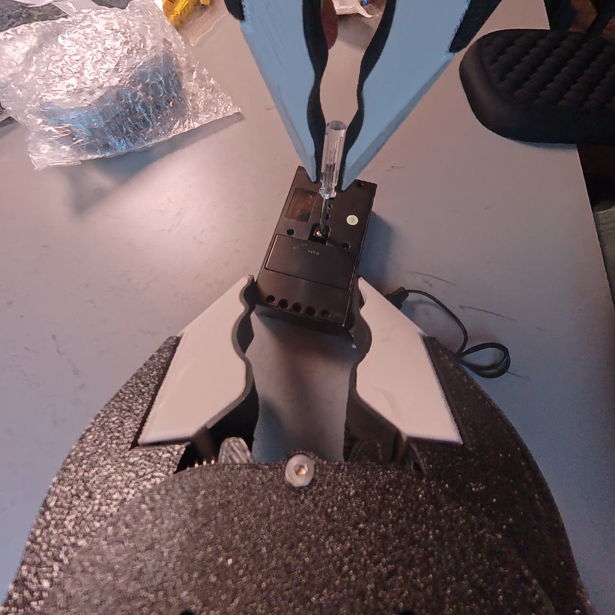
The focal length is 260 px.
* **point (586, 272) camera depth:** 18.6 centimetres
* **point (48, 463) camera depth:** 13.8 centimetres
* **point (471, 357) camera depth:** 16.5 centimetres
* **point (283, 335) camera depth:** 16.5 centimetres
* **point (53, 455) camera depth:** 13.9 centimetres
